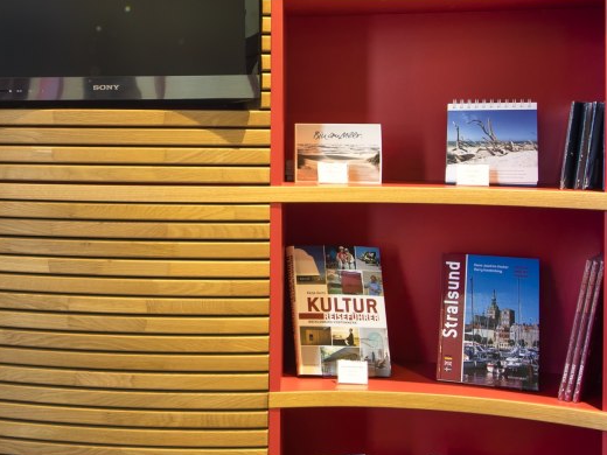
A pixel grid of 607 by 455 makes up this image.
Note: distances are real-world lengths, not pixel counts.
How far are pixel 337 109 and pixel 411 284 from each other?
20.2 inches

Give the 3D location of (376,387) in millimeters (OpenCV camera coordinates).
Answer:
(172, 399, 3195)

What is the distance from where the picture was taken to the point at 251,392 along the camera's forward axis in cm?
302

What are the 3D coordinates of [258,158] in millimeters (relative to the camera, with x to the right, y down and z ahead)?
(-111, -162, 2978)

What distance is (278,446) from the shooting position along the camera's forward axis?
305 centimetres

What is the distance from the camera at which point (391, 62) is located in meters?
3.45

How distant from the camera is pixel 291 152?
3.39 m

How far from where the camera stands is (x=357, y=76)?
3469 mm

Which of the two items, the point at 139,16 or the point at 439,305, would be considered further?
the point at 439,305

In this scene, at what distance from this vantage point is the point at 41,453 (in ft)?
9.72

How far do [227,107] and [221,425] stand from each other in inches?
29.6

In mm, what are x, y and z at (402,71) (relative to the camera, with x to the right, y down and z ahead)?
(247, -411, 3449)

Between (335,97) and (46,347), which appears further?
(335,97)

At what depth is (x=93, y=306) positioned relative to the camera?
294cm

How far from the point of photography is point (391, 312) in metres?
3.53

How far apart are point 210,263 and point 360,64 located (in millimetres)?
805

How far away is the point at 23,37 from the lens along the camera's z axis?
2.89m

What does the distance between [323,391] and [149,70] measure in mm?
878

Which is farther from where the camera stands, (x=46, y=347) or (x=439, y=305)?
(x=439, y=305)

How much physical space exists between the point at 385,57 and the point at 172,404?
1.12m

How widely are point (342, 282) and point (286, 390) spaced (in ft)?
1.23
